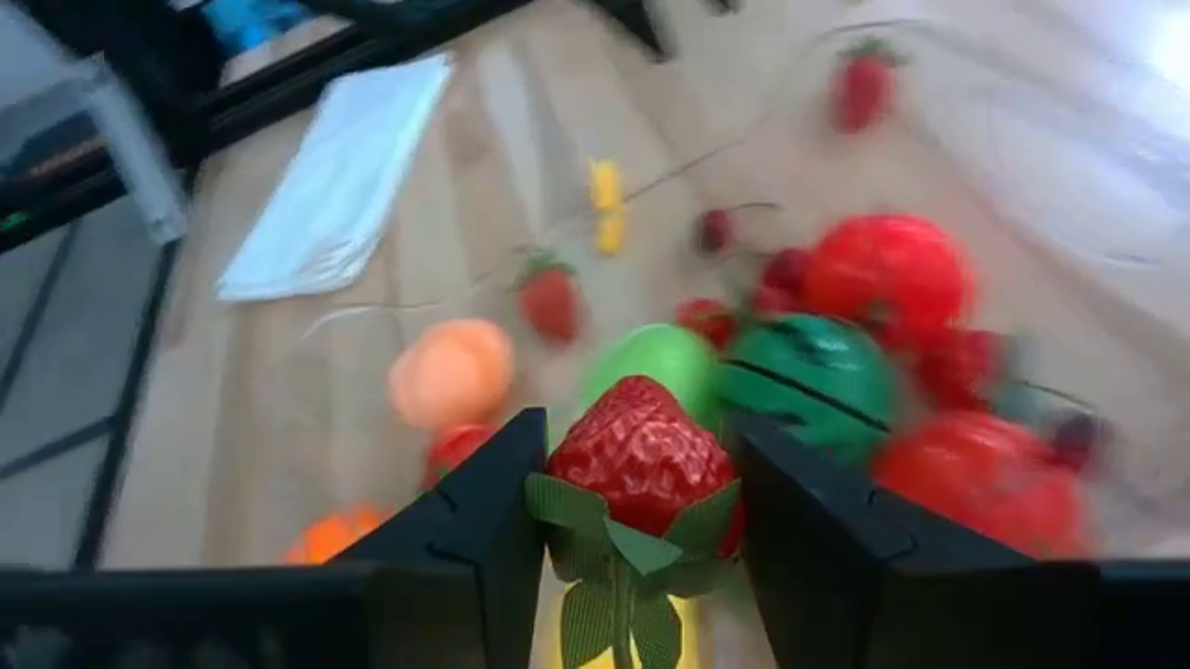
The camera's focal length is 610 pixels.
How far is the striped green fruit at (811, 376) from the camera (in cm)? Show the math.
Actual size ≈ 5.9 cm
Edges: (736, 337), (898, 421)
Size in the image = √((898 - 736)² + (421 - 337)²) = 182 px
Depth = focal length · actual size / size in the image = 610 · 5.9 / 182 = 19.8 cm
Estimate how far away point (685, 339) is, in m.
0.241
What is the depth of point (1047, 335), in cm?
23.7
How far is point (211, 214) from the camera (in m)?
0.499
